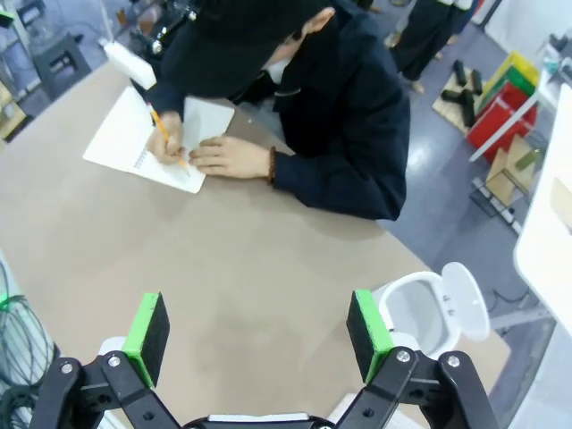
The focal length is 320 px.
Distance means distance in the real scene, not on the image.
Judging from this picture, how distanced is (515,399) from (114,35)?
358.2 cm

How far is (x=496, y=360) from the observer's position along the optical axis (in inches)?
21.42

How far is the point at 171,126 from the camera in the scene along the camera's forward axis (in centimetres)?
56.3

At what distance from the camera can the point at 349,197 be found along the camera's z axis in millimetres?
568

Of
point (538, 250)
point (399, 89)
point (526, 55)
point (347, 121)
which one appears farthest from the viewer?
point (526, 55)

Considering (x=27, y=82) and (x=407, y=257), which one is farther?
(x=27, y=82)

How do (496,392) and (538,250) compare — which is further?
(496,392)

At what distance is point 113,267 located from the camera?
524 millimetres

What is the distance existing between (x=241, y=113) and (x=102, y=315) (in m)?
0.493

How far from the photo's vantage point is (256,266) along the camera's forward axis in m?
0.558

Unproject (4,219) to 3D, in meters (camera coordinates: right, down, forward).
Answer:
(-0.615, -0.010, 0.520)

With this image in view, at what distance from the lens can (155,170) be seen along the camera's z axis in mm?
597

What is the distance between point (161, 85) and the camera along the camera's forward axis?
1.946ft

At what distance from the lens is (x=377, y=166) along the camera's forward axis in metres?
0.559

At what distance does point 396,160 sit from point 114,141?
56.5cm

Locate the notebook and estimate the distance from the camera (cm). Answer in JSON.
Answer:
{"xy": [126, 134], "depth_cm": 61.9}

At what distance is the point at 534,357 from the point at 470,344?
1.565m

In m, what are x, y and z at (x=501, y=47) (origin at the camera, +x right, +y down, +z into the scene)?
(2.309, -1.885, 2.559)

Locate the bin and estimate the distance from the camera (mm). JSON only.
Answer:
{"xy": [420, 308], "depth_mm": 516}
